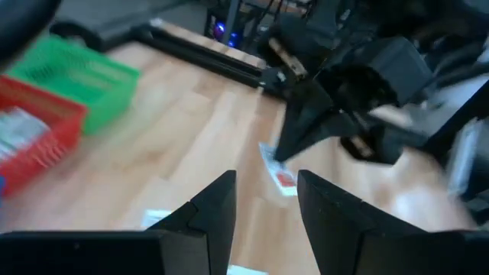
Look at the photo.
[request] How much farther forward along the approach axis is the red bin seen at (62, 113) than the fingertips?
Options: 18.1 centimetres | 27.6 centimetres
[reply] 18.1 centimetres
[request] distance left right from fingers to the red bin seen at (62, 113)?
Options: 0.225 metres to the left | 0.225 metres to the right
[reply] 0.225 metres to the left
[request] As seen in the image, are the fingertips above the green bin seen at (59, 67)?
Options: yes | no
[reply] no
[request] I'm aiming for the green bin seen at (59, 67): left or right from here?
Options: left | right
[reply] left
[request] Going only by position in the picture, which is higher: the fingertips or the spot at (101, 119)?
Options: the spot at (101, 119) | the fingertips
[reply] the spot at (101, 119)
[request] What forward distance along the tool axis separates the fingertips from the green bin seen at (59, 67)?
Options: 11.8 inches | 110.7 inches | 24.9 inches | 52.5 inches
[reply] 11.8 inches
